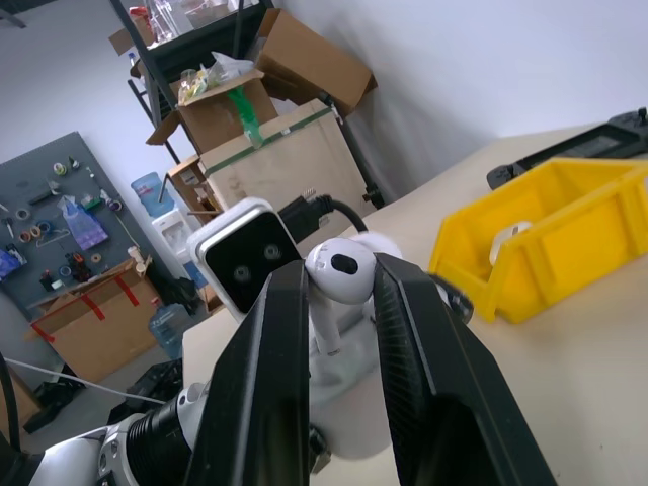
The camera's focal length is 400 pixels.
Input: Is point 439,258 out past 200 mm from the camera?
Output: Yes.
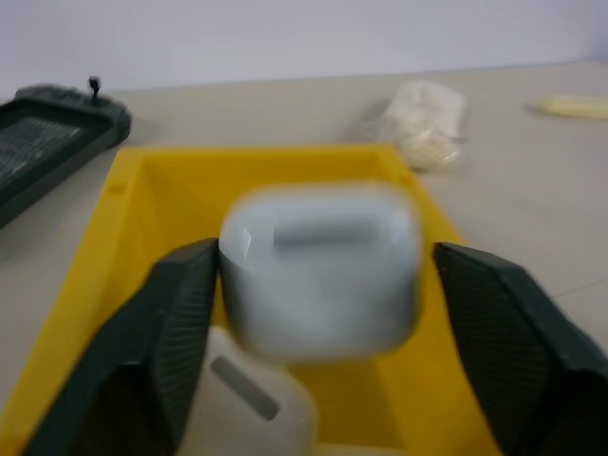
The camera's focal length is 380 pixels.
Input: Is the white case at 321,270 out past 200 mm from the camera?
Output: No.
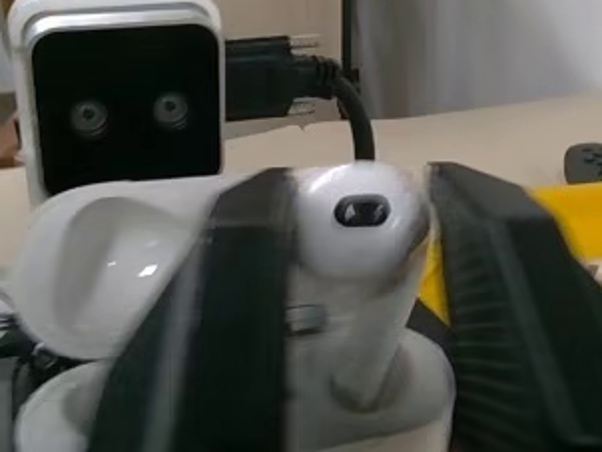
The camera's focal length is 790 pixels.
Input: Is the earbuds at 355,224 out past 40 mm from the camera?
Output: Yes.
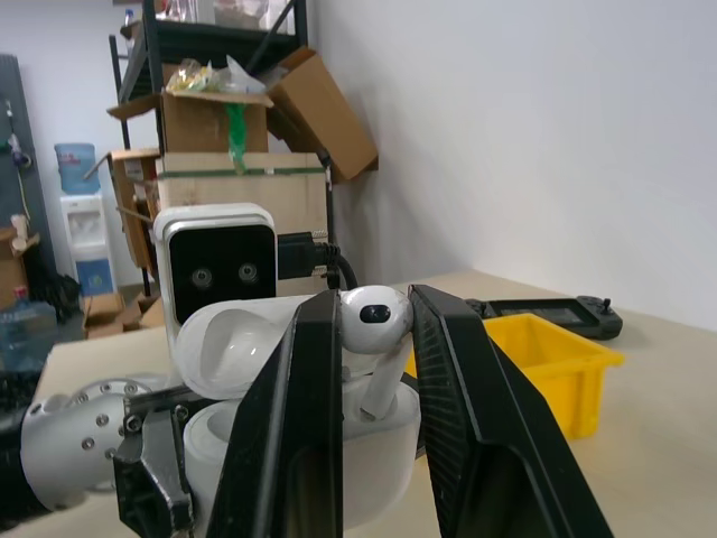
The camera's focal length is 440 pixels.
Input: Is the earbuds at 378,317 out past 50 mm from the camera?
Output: Yes.
